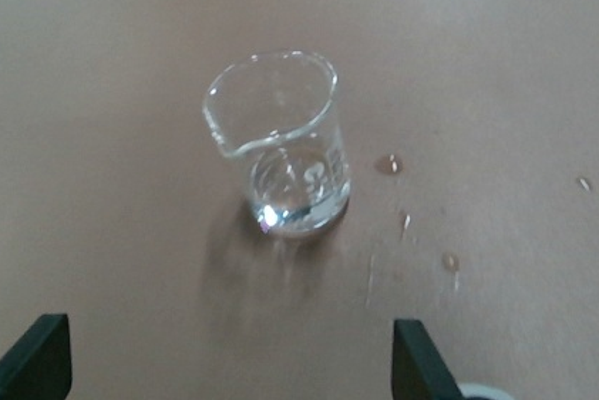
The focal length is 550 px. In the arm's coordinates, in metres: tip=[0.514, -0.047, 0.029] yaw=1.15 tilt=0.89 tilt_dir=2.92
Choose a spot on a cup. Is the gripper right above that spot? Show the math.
Cup: pixel (271, 104)
Where the gripper would land: (263, 368)
Offset right in the picture ≈ 0.004 m
Offset up in the picture ≈ 0.129 m
Picture right, in the arm's axes = (cos(yaw), sin(yaw)) = (cos(1.15), sin(1.15)) = (0.408, 0.913)
Picture up, in the arm's axes = (-sin(yaw), cos(yaw)) = (-0.913, 0.408)
Move = offset right × picture right + offset up × picture up = 0.004 × (0.408, 0.913) + 0.129 × (-0.913, 0.408) = (-0.116, 0.056) m
Target = tip + move = (0.514, -0.047) + (-0.116, 0.056) = (0.398, 0.009) m
Length of the move = √((-0.116)² + 0.056²) = 0.129 m
Lined up (within 0.02 m)? 0.129 ≥ 0.02, so no
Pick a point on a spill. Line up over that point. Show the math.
Spill: pixel (390, 165)
Where the gripper would land: (263, 368)
Offset right in the picture ≈ 0.056 m
Offset up in the picture ≈ 0.079 m
Picture right, in the arm's axes = (cos(yaw), sin(yaw)) = (cos(1.15), sin(1.15)) = (0.408, 0.913)
Picture up, in the arm's axes = (-sin(yaw), cos(yaw)) = (-0.913, 0.408)
Move = offset right × picture right + offset up × picture up = 0.056 × (0.408, 0.913) + 0.079 × (-0.913, 0.408) = (-0.049, 0.083) m
Target = tip + move = (0.514, -0.047) + (-0.049, 0.083) = (0.465, 0.036) m
Length of the move = √((-0.049)² + 0.083²) = 0.096 m
Lined up before the move (within 0.02 m)? 0.096 ≥ 0.02, so no
